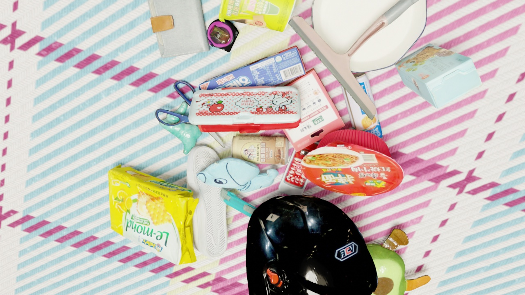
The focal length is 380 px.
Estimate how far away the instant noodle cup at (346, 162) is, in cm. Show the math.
Edges: (303, 157), (403, 177)
True size ≈ 19.9 cm
Size in the image = sqrt((403 - 303)^2 + (177 - 157)^2) = 102 px
Depth = focal length * true size / size in the image = 380 * 19.9 / 102 = 74.1 cm
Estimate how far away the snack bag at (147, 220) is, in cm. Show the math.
Edges: (110, 169), (194, 261)
True size ≈ 26.7 cm
Size in the image = sqrt((194 - 110)^2 + (261 - 169)^2) = 125 px
Depth = focal length * true size / size in the image = 380 * 26.7 / 125 = 81.2 cm
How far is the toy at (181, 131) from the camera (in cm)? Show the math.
Edges: (163, 113), (185, 154)
True size ≈ 10.0 cm
Size in the image = sqrt((185 - 163)^2 + (154 - 113)^2) = 47 px
Depth = focal length * true size / size in the image = 380 * 10.0 / 47 = 80.9 cm
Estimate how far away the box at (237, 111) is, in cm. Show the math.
Edges: (188, 112), (300, 107)
True size ≈ 20.5 cm
Size in the image = sqrt((300 - 188)^2 + (112 - 107)^2) = 112 px
Depth = focal length * true size / size in the image = 380 * 20.5 / 112 = 69.6 cm
